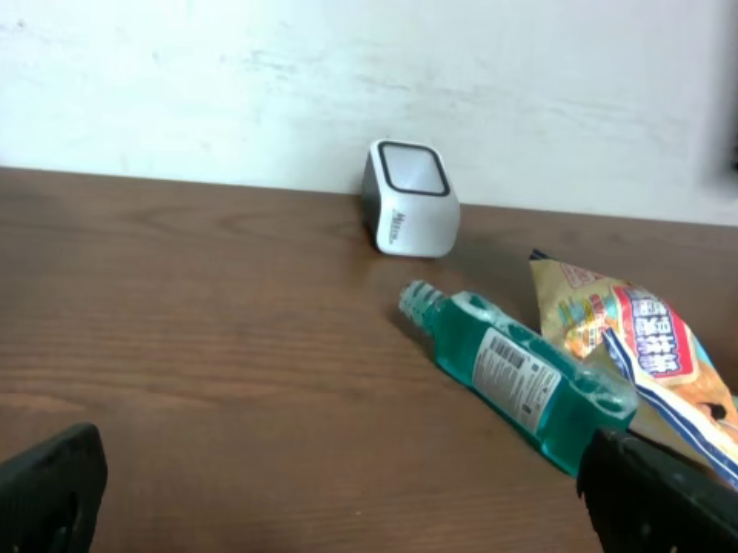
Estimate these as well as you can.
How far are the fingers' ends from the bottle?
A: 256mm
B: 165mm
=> A
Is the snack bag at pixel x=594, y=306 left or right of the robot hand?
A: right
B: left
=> A
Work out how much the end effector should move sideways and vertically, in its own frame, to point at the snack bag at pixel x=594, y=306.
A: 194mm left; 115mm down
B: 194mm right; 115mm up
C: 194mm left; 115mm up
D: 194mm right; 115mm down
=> D
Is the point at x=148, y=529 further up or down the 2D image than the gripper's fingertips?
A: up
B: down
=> B
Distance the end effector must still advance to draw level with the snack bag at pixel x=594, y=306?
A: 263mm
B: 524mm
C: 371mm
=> A
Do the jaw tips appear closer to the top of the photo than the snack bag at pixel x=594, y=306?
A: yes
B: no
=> B
